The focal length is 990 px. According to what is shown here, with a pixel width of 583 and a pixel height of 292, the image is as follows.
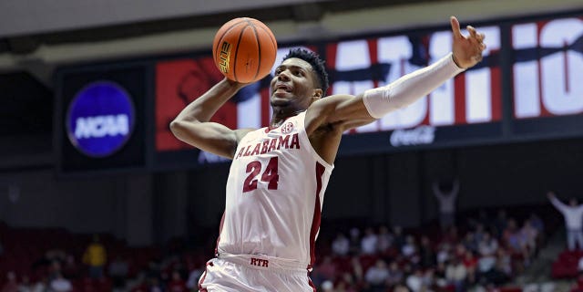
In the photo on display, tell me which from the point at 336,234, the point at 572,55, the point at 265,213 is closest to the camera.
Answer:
the point at 265,213

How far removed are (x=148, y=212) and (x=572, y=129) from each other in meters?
11.9

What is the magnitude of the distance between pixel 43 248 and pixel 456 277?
961 cm

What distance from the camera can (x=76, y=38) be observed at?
16.8 meters

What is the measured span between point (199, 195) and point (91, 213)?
258 cm

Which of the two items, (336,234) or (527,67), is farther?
(336,234)

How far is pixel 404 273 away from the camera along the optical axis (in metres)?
15.0

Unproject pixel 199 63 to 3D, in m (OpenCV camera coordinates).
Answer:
(-1.34, -1.20, 14.45)

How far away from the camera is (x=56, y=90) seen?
1522cm

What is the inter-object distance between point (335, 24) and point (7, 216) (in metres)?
11.1

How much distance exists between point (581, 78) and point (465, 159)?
8.94 meters

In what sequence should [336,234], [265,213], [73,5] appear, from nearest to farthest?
1. [265,213]
2. [73,5]
3. [336,234]

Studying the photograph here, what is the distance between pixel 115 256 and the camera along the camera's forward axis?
65.2 feet

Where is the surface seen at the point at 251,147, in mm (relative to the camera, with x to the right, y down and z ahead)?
(-175, 6, 4395)

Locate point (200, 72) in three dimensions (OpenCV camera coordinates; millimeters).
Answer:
(-1309, -1059, 14375)

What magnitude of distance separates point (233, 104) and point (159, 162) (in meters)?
1.36

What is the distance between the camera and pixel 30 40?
16.7 m

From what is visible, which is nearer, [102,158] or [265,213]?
[265,213]

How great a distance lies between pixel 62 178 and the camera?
14.9 metres

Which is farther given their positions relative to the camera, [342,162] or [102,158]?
[342,162]

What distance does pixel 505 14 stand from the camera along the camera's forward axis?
44.6 ft

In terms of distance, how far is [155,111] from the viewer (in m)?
14.4

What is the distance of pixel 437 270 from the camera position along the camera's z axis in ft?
48.9
